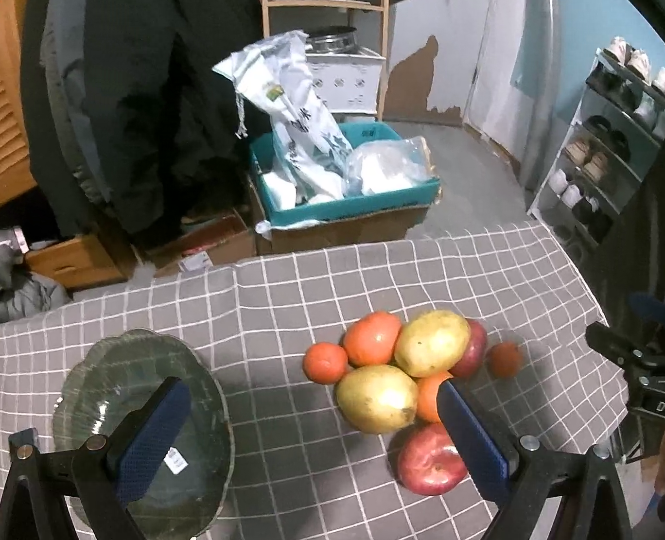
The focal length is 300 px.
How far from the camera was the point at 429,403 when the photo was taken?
26.0cm

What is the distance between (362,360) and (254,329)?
0.401 ft

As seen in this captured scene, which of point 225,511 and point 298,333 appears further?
point 298,333

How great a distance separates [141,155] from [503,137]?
1834mm

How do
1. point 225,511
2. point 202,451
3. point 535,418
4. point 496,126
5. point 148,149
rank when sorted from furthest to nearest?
point 496,126 → point 148,149 → point 535,418 → point 202,451 → point 225,511

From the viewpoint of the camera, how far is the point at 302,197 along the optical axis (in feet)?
1.894

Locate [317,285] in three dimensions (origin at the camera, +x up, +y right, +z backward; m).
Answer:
(-0.019, -0.019, -0.374)

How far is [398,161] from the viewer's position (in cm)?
57.2

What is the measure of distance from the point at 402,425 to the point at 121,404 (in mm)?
314

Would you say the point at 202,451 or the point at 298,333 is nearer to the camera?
the point at 202,451

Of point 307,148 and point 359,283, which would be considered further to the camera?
point 307,148

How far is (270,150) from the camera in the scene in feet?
2.070

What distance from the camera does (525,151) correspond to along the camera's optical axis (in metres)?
1.245

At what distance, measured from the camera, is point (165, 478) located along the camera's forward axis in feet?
0.718

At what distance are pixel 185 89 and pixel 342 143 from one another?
1.150 feet

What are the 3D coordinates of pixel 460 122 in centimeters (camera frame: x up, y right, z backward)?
(98.7, 85.7, -167.7)

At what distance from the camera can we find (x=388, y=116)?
1.575 m

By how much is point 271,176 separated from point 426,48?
1385mm

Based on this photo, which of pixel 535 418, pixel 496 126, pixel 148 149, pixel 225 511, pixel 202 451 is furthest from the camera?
pixel 496 126

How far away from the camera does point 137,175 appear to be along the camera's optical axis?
0.429 m

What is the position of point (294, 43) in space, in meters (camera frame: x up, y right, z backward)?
(0.447, -0.063, -0.456)

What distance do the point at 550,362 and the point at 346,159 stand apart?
50.4 centimetres

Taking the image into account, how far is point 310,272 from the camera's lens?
37.7 cm
